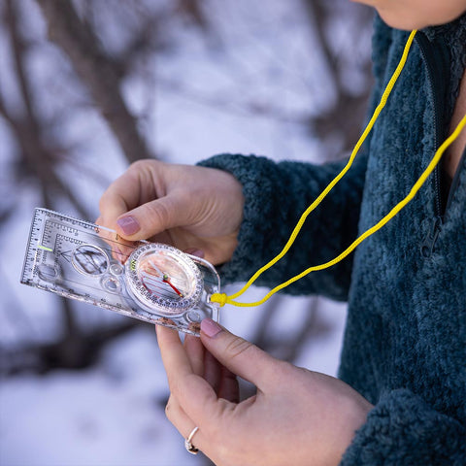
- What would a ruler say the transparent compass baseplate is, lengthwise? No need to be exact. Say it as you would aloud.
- Twelve centimetres
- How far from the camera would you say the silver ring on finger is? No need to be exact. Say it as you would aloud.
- Forty-seven centimetres
